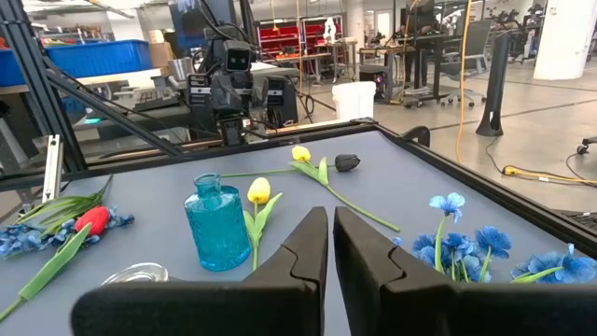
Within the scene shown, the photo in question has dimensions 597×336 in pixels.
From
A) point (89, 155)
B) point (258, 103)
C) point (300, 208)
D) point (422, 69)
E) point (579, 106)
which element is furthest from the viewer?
point (422, 69)

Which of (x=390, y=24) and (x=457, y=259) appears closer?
(x=457, y=259)

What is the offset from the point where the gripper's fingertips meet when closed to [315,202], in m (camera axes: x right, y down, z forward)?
(0.009, 0.035, 0.380)

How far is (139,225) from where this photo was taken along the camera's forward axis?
18.46 inches

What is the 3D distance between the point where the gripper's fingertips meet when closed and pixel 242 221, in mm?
272

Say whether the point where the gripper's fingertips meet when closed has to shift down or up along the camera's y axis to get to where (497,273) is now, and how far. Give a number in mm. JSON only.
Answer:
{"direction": "down", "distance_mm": 90}

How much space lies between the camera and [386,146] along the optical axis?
2.285ft

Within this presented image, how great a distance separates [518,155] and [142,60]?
131.11 inches

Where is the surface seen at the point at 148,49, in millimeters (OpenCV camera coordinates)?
(-1262, -968, 2431)

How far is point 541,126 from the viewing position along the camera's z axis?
3.368 m

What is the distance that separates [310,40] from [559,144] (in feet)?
11.682

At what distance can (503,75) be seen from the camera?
10.454ft

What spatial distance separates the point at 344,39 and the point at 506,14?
244.3 centimetres

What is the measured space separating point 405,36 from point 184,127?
439.1 centimetres

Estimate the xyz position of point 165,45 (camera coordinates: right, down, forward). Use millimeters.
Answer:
(-1161, -1038, 2510)

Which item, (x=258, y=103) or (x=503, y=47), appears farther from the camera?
(x=503, y=47)

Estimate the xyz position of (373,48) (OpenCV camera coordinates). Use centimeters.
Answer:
(110.8, -191.9, 476.8)

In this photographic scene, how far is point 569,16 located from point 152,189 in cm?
553.0

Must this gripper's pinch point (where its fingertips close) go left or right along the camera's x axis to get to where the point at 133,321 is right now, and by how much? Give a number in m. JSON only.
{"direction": "left", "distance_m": 0.030}

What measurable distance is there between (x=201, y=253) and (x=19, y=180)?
597 millimetres

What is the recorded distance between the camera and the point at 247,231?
1.333ft

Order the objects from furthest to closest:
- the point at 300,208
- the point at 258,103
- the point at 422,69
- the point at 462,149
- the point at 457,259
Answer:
the point at 422,69 → the point at 462,149 → the point at 258,103 → the point at 300,208 → the point at 457,259

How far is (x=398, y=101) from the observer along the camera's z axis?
189.41 inches

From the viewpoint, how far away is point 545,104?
3.796 metres

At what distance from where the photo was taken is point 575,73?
414.2 centimetres

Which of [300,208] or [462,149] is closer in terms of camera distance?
[300,208]

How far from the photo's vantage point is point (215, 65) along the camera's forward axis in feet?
1.872
